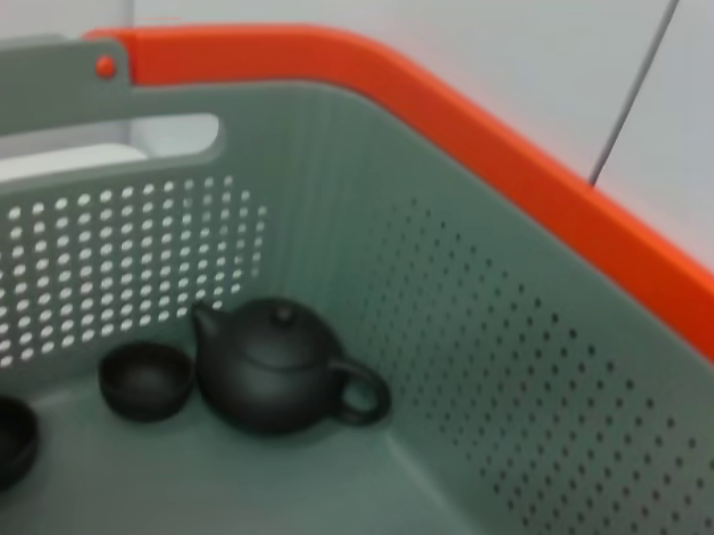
Operator: Is point (292, 50) more in the foreground than point (623, 105)?
Robot: no
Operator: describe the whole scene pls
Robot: The view looks into a grey-green plastic basket with perforated sides and an orange-red rim. A black teapot sits near the far corner with two small dark cups to its left, one cut off by the image edge. Behind the basket is a plain whitish surface with a dark line running across it.
Operator: the depth at the dark teapot at (274, 366) (meters)?
Robot: Close to 0.420 meters.
Operator: How much further away from here is point (319, 245) than point (713, 360) (meters)?
Robot: The gap is 0.159 meters.
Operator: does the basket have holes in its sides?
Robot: Yes, rows of small round ones.
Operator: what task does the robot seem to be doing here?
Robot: It looks like it's handling a tea set in a plastic basket, either packing it or taking pieces out.
